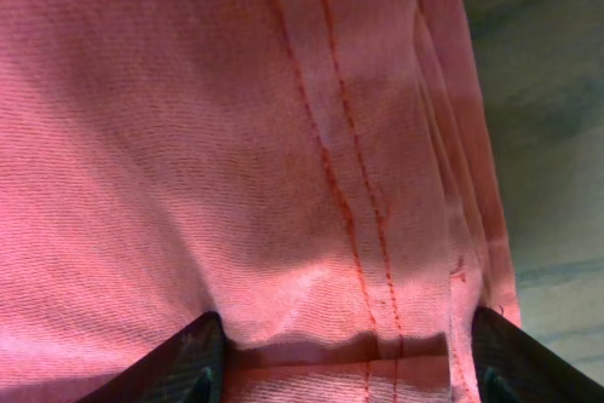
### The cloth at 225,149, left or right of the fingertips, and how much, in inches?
left 0.8 in

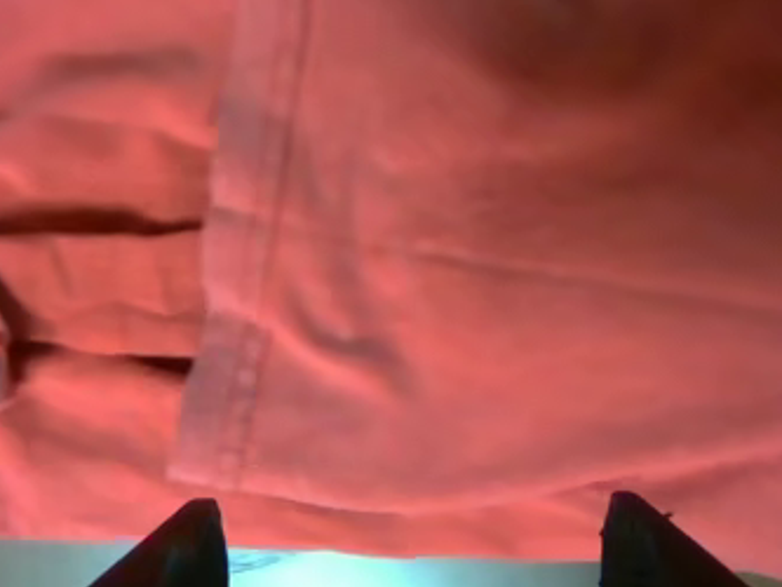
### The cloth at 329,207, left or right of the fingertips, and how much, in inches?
left 0.9 in

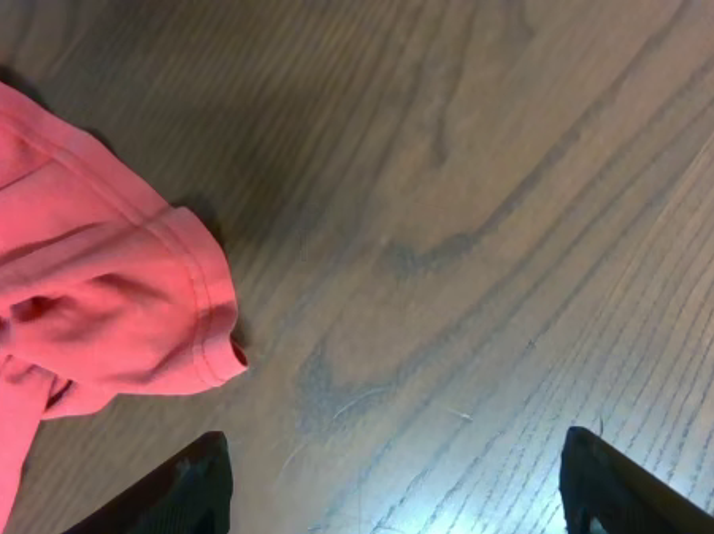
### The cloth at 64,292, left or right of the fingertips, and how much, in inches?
left 5.6 in

